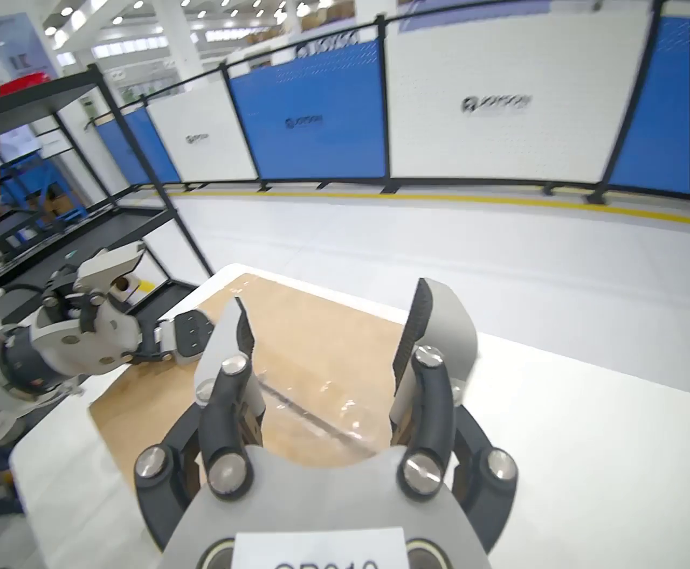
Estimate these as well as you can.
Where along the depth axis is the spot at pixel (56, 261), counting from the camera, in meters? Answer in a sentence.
The estimated depth of the spot at pixel (56, 261) from the camera is 0.630 meters.
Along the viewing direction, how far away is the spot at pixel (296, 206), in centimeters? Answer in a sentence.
Looking through the camera, the spot at pixel (296, 206) is about 241.3 centimeters away.
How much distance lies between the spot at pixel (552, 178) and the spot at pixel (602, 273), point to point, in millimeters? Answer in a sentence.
Measured point to point, the spot at pixel (552, 178) and the spot at pixel (602, 273) are 910 millimeters apart.
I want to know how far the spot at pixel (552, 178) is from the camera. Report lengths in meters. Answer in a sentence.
The estimated depth of the spot at pixel (552, 178) from the camera is 1.775 meters.
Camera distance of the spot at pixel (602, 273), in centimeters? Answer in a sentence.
The depth of the spot at pixel (602, 273) is 122.4 centimeters.
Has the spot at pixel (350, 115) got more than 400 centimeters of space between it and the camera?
No
